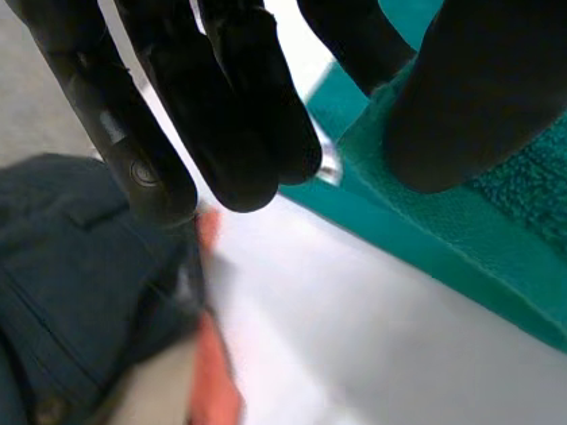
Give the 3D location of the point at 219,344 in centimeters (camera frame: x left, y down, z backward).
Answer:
(3.6, 7.6, -30.4)

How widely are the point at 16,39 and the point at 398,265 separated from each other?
1.861ft

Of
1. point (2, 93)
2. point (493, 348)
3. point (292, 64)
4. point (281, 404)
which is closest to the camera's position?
point (493, 348)

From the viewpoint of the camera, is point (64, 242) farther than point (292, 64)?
No

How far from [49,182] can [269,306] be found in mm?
146

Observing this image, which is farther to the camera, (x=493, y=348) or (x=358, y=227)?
(x=358, y=227)

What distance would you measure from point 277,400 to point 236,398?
2.5 centimetres

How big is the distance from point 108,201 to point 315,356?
0.14m

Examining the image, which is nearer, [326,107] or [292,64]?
[326,107]

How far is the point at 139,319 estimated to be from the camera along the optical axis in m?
0.29

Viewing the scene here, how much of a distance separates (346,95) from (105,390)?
0.787ft

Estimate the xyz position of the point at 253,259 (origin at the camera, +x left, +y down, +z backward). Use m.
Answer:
(0.019, 0.030, -0.342)

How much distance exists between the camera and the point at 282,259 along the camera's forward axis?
0.33 m

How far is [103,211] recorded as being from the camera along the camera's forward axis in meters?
0.28

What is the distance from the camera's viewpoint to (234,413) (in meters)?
0.28

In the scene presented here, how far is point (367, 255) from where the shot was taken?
0.29 m

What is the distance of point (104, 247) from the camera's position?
28.3 cm

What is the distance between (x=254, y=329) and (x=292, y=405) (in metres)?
0.06

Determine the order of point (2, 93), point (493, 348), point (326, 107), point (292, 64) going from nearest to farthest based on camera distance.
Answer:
point (493, 348)
point (326, 107)
point (292, 64)
point (2, 93)

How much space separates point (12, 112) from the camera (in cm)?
65.7

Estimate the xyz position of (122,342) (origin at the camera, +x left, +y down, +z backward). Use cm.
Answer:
(8.3, 6.7, -27.5)

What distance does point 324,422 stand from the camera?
9.86 inches

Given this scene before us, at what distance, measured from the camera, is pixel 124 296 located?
280mm
